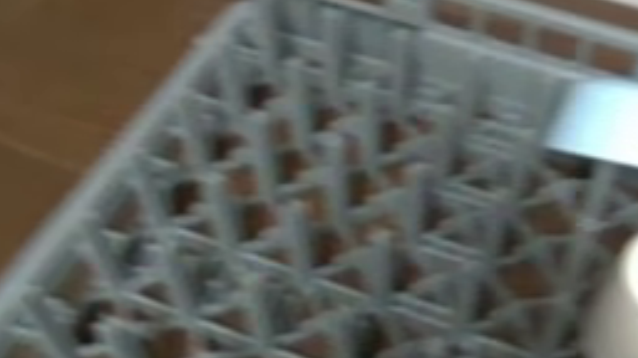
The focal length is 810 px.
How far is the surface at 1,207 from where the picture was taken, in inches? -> 24.3 in
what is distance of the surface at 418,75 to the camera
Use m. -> 0.640 m
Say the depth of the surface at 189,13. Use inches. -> 29.3 in
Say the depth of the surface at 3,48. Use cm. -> 73.0 cm
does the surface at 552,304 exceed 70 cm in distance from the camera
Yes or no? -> No
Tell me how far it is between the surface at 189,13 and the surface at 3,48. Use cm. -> 15.7 cm
